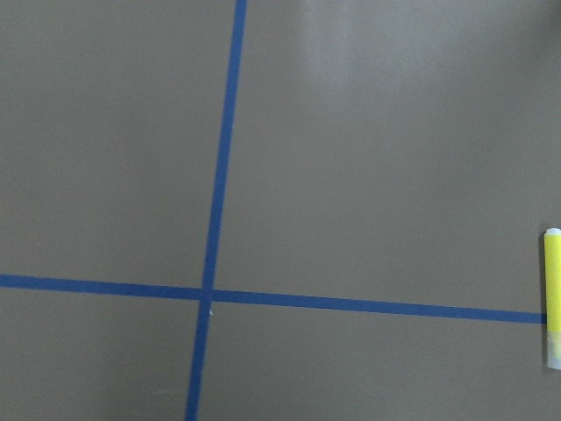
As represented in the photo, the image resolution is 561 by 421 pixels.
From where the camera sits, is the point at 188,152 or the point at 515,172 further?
the point at 515,172

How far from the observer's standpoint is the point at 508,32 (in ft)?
1.37

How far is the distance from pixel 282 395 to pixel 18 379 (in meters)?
0.22

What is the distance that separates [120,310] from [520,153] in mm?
408

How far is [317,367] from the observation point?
1.195ft

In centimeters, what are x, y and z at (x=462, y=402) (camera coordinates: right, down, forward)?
(17.1, 17.9, 38.3)

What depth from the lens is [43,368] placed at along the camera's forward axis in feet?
1.08

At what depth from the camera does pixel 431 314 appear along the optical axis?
15.11 inches

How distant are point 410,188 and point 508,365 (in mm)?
197

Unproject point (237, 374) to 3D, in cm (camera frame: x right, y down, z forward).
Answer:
(-3.7, 14.1, 35.4)

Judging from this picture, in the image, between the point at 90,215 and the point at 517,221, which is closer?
the point at 90,215

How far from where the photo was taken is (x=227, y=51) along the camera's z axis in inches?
14.56

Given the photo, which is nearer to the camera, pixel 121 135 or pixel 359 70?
pixel 121 135

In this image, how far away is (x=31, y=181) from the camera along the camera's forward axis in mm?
338

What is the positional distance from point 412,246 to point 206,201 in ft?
0.65

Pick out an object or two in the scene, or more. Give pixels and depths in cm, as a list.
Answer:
- yellow pen [552, 298]: 40.2 cm

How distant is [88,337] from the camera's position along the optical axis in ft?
1.11

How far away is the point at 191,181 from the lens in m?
0.36
